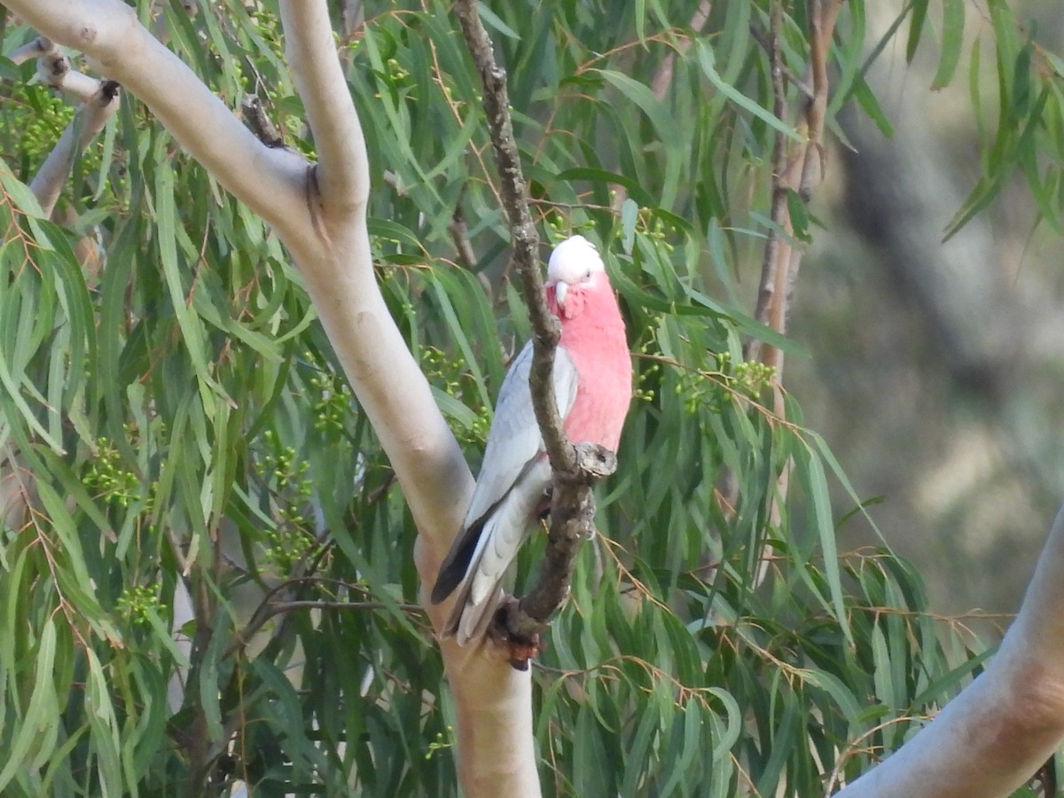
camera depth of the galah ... 1.47 metres.
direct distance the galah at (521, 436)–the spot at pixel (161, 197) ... 0.32 metres.
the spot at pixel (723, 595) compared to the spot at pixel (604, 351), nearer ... The spot at pixel (604, 351).
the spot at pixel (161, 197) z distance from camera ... 1.50 metres.
